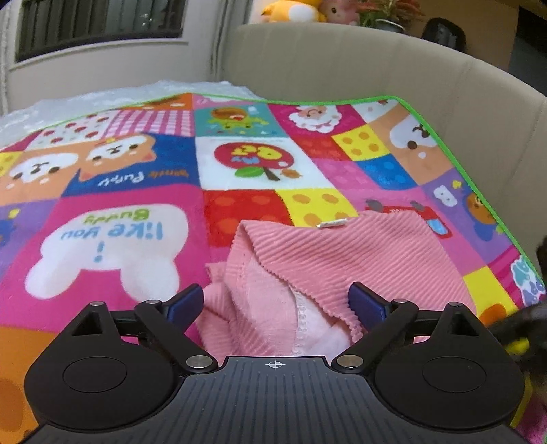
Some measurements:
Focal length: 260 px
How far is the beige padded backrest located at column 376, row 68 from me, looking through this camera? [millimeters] Roughly 506 mm
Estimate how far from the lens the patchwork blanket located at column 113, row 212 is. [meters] Roughly 0.220 m
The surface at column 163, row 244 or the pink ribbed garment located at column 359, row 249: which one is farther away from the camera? The surface at column 163, row 244
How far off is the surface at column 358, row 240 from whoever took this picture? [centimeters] Roughly 16.0 cm
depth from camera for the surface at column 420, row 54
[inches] Roughly 15.9 in
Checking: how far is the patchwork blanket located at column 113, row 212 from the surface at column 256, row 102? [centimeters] Roughly 53.5 cm
